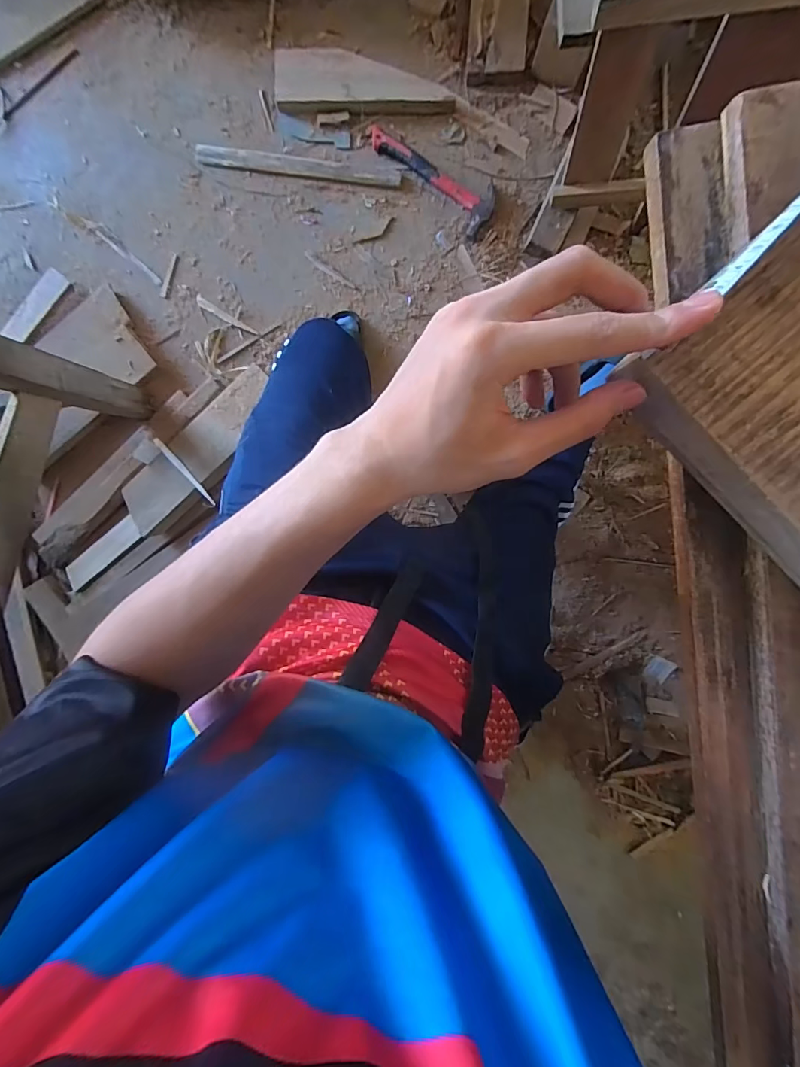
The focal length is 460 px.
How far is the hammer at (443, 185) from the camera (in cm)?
105.6
